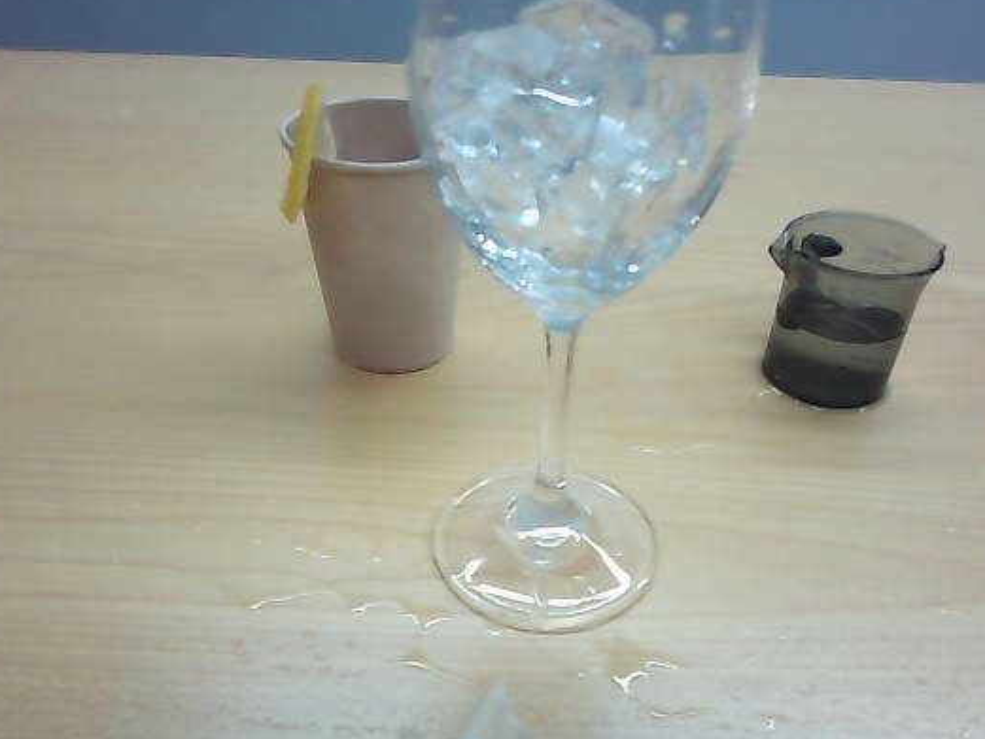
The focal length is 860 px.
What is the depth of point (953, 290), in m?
0.431
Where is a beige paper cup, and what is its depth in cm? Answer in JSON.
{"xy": [380, 233], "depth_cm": 31.5}
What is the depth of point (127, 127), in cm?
58.9
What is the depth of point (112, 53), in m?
0.735
